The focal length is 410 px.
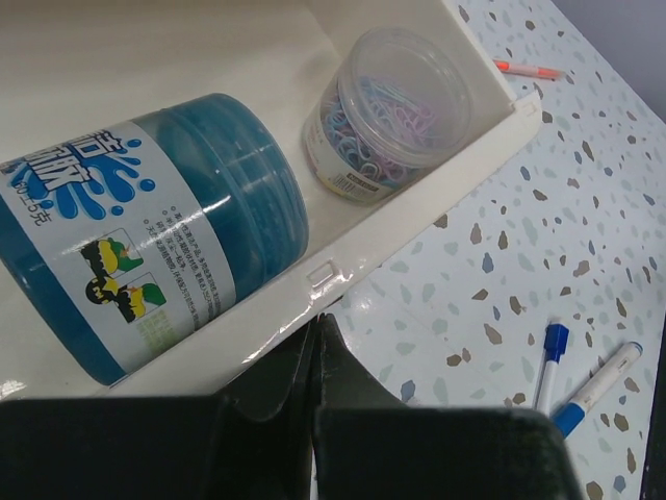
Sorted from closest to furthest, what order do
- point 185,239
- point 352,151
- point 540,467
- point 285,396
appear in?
point 540,467
point 285,396
point 185,239
point 352,151

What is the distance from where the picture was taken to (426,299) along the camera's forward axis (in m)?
0.304

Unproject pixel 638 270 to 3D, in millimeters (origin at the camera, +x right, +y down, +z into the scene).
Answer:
(325, 18, 436)

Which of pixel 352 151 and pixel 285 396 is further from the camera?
pixel 352 151

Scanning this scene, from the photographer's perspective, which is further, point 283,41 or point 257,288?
point 283,41

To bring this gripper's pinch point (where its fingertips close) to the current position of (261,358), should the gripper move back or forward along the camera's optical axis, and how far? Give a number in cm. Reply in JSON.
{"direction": "back", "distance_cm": 5.1}

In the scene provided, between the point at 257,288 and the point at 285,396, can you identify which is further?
the point at 257,288

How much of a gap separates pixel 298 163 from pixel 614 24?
1.994 ft

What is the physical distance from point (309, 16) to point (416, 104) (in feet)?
0.346

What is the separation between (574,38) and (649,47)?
12.0 cm

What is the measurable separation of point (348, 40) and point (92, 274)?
0.184 m

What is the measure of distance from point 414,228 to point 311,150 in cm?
7.9

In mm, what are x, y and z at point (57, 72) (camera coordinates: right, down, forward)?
(-116, -75, 165)

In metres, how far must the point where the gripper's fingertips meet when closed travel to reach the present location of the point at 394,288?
0.154

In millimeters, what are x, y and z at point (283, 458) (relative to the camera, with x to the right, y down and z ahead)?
(-8, 29, 56)

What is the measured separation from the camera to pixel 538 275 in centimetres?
36.5

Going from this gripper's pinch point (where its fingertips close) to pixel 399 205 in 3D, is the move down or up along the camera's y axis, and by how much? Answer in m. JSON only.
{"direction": "up", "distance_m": 0.039}

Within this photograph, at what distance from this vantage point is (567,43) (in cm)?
52.1

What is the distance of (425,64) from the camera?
0.168 metres

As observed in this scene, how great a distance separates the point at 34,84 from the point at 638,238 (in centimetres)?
54.9

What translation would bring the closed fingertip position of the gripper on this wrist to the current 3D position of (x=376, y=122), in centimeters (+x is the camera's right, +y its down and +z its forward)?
(2.2, -7.4, 0.7)

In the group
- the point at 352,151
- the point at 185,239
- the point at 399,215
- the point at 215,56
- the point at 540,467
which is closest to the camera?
the point at 540,467

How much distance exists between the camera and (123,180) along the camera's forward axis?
0.096m

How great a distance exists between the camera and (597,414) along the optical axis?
1.134ft

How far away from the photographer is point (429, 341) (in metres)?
0.295

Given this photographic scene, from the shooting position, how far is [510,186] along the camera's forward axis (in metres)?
0.385

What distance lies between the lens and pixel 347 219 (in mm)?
192
